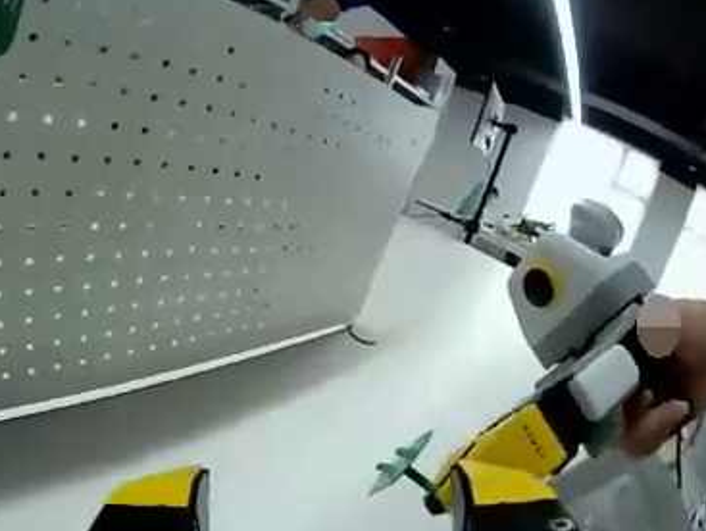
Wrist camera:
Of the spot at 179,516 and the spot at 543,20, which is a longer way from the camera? spot at 543,20
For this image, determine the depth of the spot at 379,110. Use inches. 18.8
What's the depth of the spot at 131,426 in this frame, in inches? 12.5
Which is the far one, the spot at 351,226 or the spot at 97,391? spot at 351,226
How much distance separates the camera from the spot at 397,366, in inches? 24.5
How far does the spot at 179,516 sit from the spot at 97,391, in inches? 12.9
